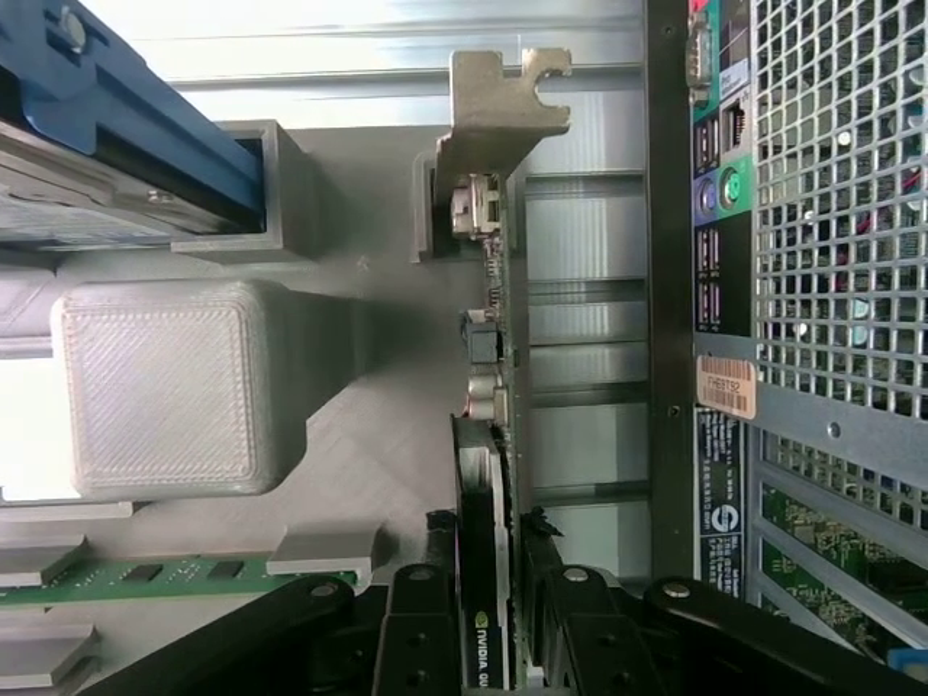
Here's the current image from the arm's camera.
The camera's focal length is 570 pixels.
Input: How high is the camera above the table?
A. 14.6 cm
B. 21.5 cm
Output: B.
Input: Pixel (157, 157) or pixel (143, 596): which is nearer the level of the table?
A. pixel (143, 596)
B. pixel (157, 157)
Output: A.
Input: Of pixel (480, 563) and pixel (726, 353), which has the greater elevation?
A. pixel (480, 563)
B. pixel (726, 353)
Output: A.
